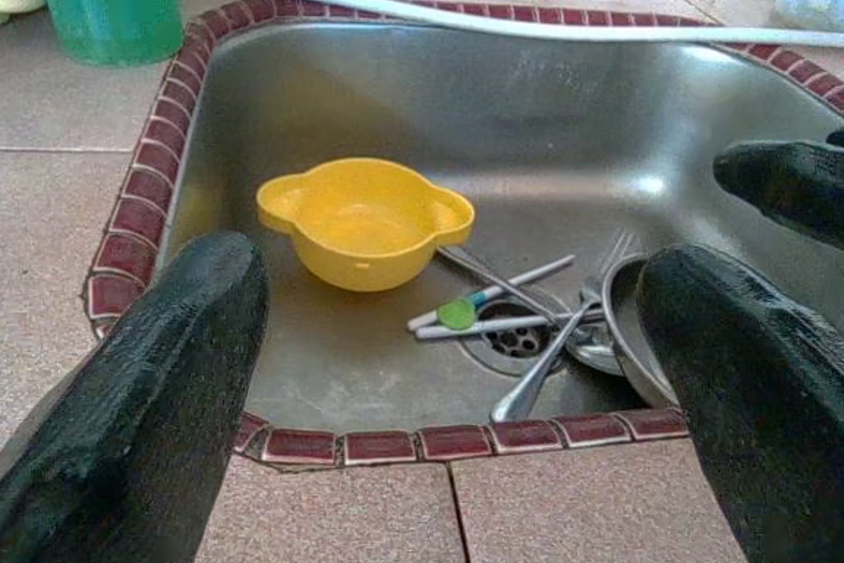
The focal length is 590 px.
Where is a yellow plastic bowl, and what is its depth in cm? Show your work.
Location: (365, 222)
Opposite edges: (265, 225), (471, 225)
Size in the image = 471 − 265 = 206 px
True size ≈ 13.4 cm
Distance = focal length × true size / size in the image = 590 × 13.4 / 206 = 38.4 cm
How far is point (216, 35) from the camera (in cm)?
34.9
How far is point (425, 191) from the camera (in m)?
0.419
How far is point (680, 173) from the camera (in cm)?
48.4
